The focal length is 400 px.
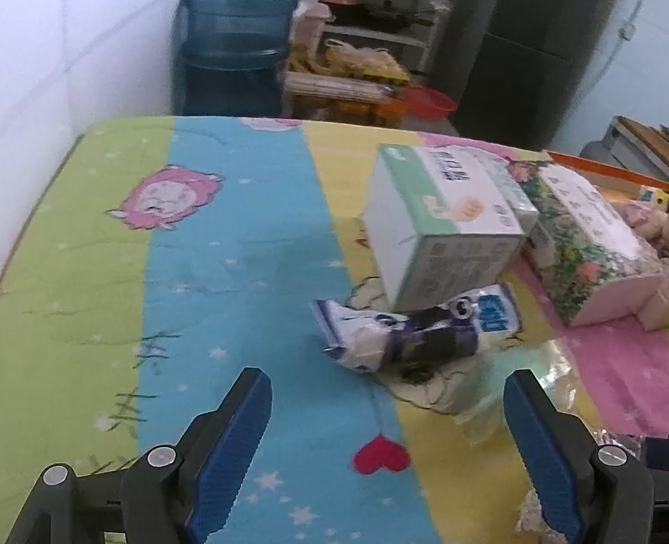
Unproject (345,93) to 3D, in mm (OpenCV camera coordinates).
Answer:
(17, -440, 928)

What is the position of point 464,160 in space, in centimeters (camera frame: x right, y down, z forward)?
(8.4, -7.3, 24.7)

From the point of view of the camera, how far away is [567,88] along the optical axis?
182.8 centimetres

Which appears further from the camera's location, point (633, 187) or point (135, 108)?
point (135, 108)

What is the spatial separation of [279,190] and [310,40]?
1183 millimetres

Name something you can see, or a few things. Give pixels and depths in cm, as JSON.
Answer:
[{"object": "striped cartoon-print cloth", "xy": [241, 279], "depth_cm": 24.2}]

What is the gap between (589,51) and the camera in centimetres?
168.3

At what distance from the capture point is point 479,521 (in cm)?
15.6

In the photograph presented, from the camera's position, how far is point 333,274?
0.255m

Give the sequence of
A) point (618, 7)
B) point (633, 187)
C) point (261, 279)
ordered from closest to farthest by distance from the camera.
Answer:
point (261, 279), point (633, 187), point (618, 7)

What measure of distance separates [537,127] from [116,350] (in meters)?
2.398

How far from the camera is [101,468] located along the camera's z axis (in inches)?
5.89

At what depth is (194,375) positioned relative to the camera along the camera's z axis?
19.4cm

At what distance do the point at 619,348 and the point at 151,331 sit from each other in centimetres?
31.6

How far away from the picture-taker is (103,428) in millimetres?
164

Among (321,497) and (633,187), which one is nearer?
(321,497)

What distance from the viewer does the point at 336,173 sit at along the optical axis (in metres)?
0.335

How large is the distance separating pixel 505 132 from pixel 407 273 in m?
2.160
